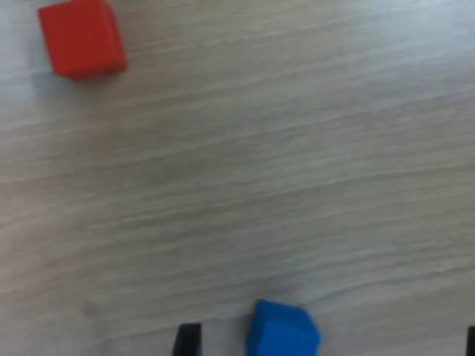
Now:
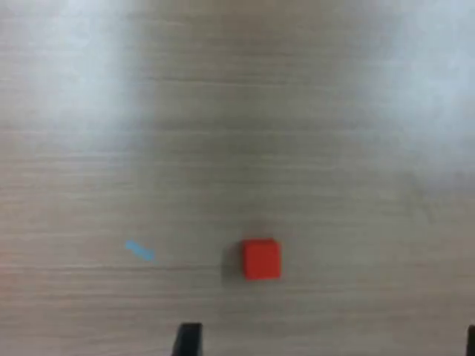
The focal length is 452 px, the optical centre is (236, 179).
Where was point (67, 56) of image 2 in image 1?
out of view
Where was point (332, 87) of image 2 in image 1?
out of view
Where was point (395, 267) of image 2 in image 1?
[345, 29]
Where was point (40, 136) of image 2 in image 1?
out of view
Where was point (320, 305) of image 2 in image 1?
[223, 120]
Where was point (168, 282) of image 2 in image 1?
out of view
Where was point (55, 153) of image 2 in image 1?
out of view
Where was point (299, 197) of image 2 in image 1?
out of view
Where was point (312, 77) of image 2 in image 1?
out of view
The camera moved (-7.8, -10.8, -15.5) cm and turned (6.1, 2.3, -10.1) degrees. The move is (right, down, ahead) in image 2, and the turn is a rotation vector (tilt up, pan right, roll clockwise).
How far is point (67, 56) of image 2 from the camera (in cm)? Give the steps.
In image 1: out of view, so can't triangulate
Depth by eye: about 33.8 cm
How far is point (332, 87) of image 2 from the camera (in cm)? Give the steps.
In image 1: out of view, so can't triangulate
Depth by eye: about 35.8 cm
